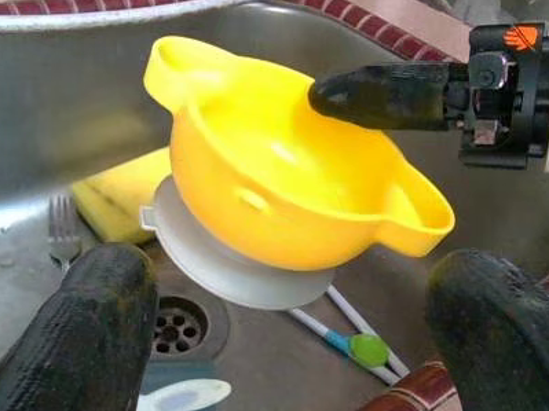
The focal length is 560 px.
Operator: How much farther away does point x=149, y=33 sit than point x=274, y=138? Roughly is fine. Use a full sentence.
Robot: Point x=149, y=33 is farther from the camera than point x=274, y=138 by 12 centimetres.
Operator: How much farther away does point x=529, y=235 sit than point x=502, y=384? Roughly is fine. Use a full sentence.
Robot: Point x=529, y=235 is farther from the camera than point x=502, y=384 by 28 centimetres.
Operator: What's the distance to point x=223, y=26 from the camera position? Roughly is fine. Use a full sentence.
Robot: The distance from the camera to point x=223, y=26 is 44 centimetres.
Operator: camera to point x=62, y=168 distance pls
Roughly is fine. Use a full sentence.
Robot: In this image, the depth of point x=62, y=168 is roughly 42 centimetres.
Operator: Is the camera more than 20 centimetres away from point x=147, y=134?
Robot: Yes
